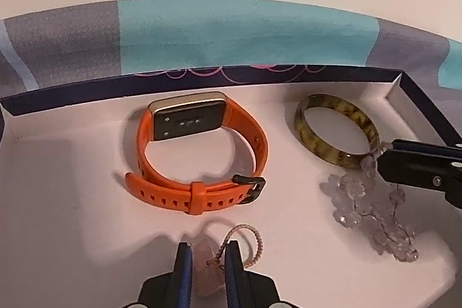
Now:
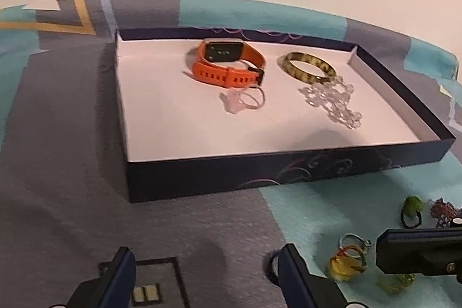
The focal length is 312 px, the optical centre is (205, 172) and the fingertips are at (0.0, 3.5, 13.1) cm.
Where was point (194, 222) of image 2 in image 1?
out of view
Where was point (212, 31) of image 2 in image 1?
[169, 77]
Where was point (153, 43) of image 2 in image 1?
[68, 110]
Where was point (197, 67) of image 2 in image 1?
[137, 184]
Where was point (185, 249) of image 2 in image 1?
out of view
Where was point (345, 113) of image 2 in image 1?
[396, 231]
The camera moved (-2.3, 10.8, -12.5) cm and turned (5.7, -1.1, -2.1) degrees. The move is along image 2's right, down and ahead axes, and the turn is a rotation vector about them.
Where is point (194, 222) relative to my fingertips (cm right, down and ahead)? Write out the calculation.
Same point in image 1: out of view, so can't triangulate
Depth ≈ 17.1 cm
Right of the camera = (x - centre x) · depth / focal length = (194 - 205) · 17.1 / 312 = -0.6 cm
Down from the camera = (y - centre y) · depth / focal length = (222 - 172) · 17.1 / 312 = 2.7 cm
From the fingertips = (right, down, depth) - fingertips = (-0.6, 2.7, 17.1) - (0.0, 3.5, 13.1) = (-0.6, -0.8, 4.0) cm
Between the fingers? no
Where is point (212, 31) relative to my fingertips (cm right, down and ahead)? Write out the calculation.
Same point in image 1: (169, 77)
Lens distortion: too large to triangulate
Depth ≈ 29.6 cm
Right of the camera ≈ 0.6 cm
Down from the camera ≈ -14.5 cm
From the fingertips = (right, down, depth) - fingertips = (0.6, -14.5, 29.6) - (0.0, 3.5, 13.1) = (0.6, -18.0, 16.5) cm
Between the fingers? no
